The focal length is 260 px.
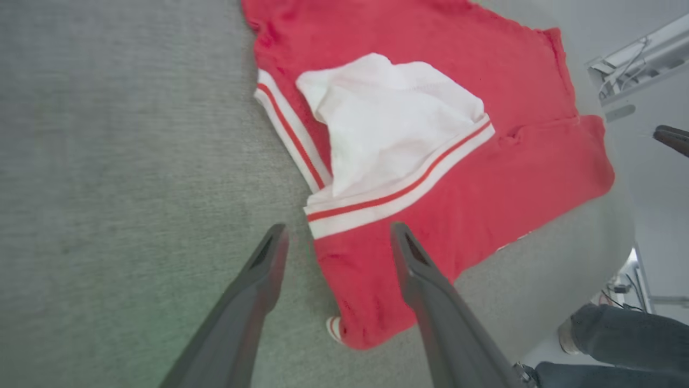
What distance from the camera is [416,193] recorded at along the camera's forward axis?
18.0 centimetres

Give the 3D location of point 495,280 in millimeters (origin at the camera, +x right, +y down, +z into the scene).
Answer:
(125, 79, 219)

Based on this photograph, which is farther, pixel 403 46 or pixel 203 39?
pixel 403 46

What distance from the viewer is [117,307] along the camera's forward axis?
0.362 ft

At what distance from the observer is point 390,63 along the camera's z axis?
0.647 feet

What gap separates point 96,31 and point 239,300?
0.17 m

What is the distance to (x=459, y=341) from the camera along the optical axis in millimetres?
60

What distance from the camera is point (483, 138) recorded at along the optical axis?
0.743ft

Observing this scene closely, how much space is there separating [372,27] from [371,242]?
0.574ft

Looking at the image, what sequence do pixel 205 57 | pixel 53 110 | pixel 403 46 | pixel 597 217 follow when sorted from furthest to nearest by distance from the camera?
1. pixel 597 217
2. pixel 403 46
3. pixel 205 57
4. pixel 53 110

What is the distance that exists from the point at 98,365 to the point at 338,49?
0.22m

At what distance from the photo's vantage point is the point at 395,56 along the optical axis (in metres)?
0.22

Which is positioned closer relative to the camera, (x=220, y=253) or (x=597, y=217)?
(x=220, y=253)

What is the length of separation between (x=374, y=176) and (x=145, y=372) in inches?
5.81

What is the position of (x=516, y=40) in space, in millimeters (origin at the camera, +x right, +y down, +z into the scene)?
(224, -190, 339)

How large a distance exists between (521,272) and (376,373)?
16.5 cm

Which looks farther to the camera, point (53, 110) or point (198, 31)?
point (198, 31)

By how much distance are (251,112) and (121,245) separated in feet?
0.30

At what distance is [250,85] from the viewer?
159 millimetres

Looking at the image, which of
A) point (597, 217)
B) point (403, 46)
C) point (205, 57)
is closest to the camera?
point (205, 57)

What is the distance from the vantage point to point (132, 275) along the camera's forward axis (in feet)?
0.38

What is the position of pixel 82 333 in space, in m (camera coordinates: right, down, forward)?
(-0.110, 0.062, 0.104)

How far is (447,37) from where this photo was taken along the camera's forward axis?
10.51 inches
